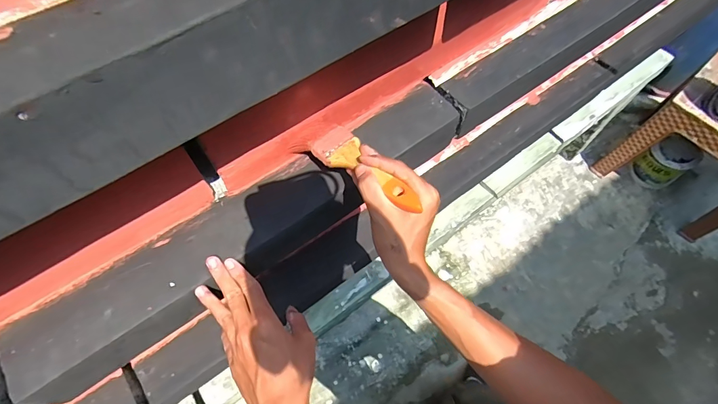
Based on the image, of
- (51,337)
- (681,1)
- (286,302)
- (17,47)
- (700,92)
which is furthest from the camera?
(700,92)

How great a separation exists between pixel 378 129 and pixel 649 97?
1948mm

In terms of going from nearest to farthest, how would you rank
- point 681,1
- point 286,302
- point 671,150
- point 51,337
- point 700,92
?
point 51,337
point 286,302
point 681,1
point 700,92
point 671,150

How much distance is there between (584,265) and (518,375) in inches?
56.36

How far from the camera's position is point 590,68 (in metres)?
0.952

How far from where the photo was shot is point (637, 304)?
1539 millimetres

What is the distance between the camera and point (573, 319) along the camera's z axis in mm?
1487

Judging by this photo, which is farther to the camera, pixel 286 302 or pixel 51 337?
pixel 286 302

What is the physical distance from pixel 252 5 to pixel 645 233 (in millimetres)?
1989

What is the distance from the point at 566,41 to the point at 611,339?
1338 mm

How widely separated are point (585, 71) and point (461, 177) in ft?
1.503

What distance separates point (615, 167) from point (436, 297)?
1.632 meters

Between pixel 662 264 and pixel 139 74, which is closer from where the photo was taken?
pixel 139 74

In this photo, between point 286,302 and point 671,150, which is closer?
point 286,302

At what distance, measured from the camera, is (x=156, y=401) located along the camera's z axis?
629 millimetres

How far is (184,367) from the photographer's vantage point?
645mm

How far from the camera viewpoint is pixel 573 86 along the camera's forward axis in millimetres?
938

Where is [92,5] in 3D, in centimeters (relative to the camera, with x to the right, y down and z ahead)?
(-15.2, -11.1, 21.6)

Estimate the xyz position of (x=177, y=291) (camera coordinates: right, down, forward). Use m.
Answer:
(-0.204, 0.101, 0.425)

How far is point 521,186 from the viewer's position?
169.4 centimetres

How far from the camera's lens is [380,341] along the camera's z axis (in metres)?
1.422

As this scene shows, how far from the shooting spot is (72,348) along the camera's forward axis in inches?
15.56

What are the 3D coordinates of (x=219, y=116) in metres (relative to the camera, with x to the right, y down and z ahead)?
(-0.098, -0.060, 0.268)
